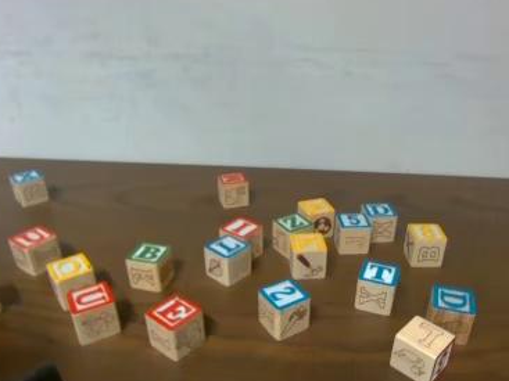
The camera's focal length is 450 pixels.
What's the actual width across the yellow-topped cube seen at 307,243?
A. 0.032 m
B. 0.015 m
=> A
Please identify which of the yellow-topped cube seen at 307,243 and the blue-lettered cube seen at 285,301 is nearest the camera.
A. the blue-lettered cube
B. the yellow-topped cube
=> A
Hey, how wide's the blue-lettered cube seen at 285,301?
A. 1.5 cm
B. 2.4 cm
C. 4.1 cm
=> C
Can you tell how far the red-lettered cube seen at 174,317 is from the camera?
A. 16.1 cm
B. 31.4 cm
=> B
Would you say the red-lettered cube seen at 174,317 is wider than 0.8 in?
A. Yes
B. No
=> A
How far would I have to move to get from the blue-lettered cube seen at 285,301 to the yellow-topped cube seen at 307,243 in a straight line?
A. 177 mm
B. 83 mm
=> B
